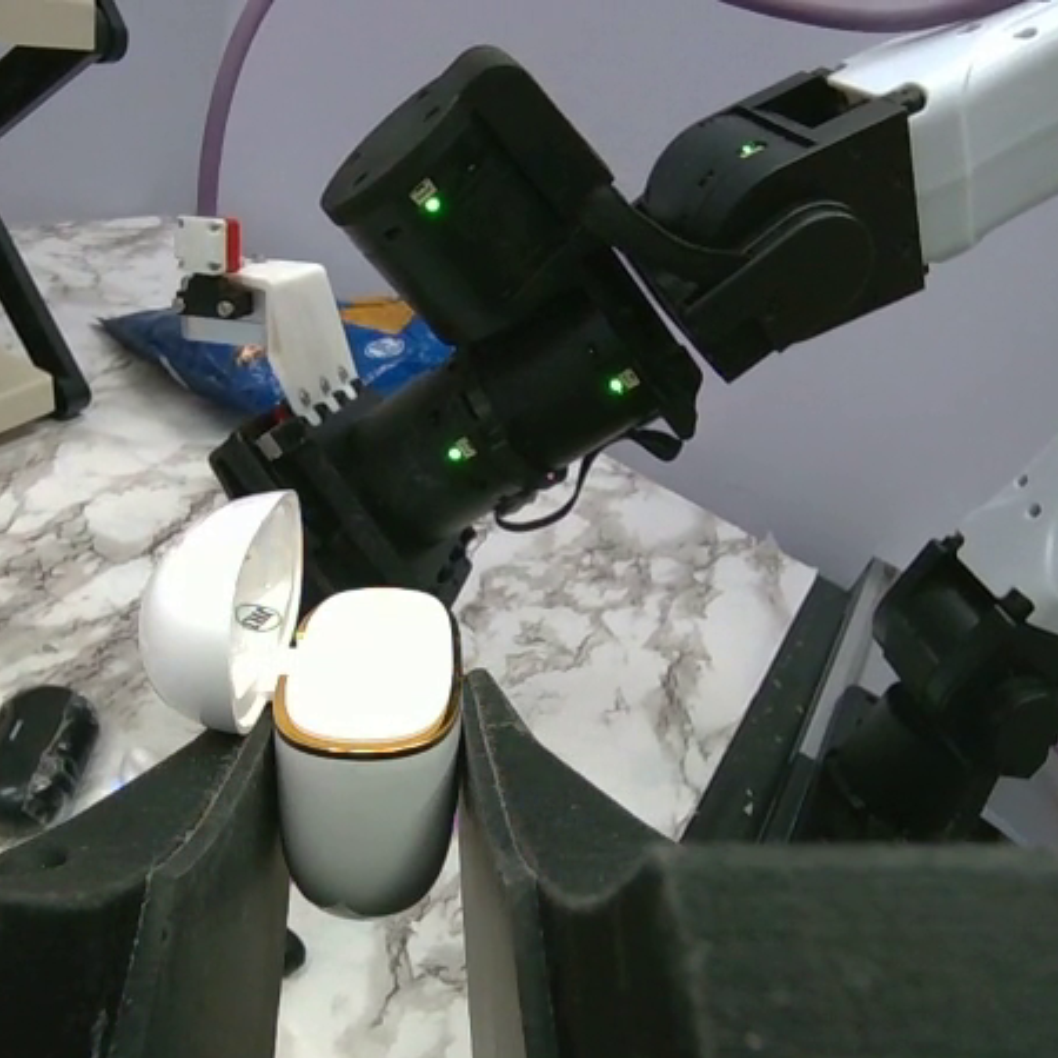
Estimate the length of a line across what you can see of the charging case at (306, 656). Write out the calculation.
Actual span: about 5.0 cm
Opposite edges: (205, 517), (446, 848)
Span in pixels = sqrt((446 - 205)^2 + (848 - 517)^2) = 409 px
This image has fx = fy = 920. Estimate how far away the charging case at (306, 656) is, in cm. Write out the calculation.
Distance from the camera = focal length * actual span / span in pixels = 920 * 5.0 / 409 = 11.2 cm
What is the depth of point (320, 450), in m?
0.317
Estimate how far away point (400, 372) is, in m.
0.661
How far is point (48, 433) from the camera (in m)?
0.551
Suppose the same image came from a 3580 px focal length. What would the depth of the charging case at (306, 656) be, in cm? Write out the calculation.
Distance from the camera = focal length * actual span / span in pixels = 3580 * 5.0 / 409 = 43.8 cm
